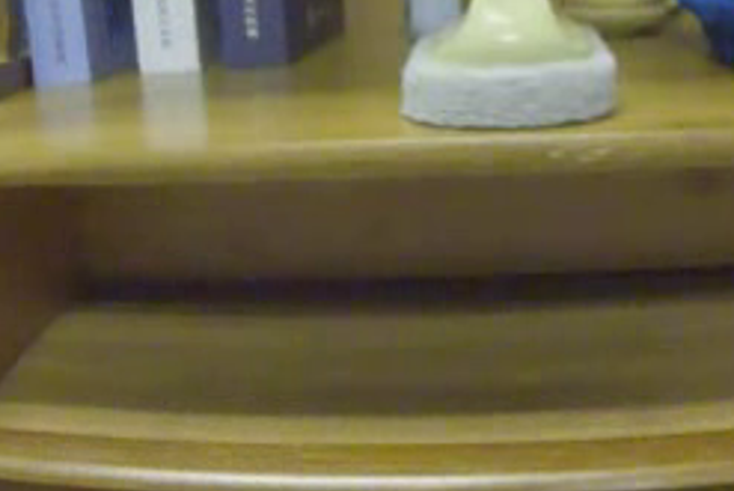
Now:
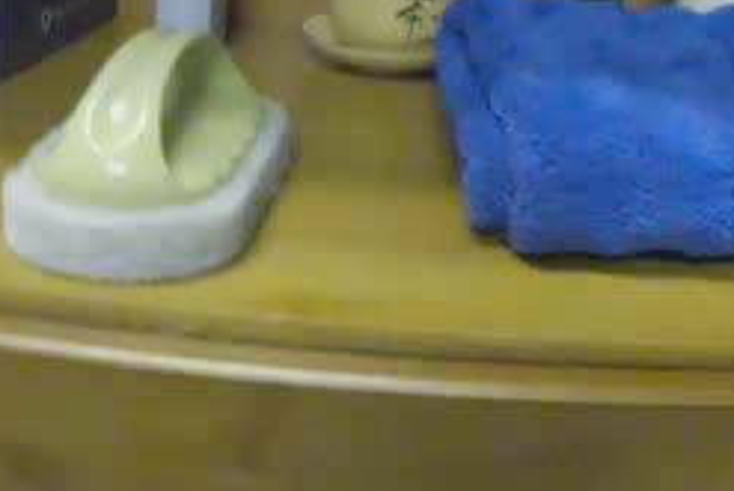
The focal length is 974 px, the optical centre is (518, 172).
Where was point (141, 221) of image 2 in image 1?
[551, 70]
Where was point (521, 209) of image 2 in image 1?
out of view
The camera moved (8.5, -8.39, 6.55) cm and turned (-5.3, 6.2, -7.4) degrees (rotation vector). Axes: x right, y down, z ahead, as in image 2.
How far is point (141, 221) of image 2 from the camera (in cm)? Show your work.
Match in image 1: (551, 70)
Lens distortion: too large to triangulate
Estimated depth: about 25.1 cm
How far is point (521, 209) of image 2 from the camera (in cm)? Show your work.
Match in image 1: out of view, so can't triangulate
Estimated depth: about 29.3 cm
